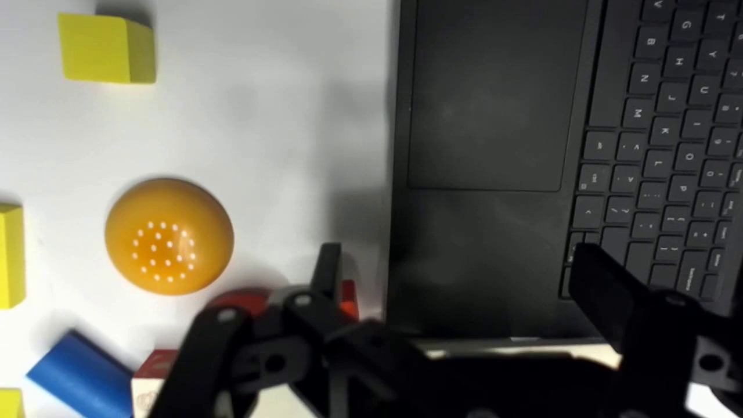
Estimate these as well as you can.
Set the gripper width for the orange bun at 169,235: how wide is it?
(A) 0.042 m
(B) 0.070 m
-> (B) 0.070 m
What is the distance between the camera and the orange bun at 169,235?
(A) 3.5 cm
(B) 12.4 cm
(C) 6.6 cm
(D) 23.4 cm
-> (D) 23.4 cm
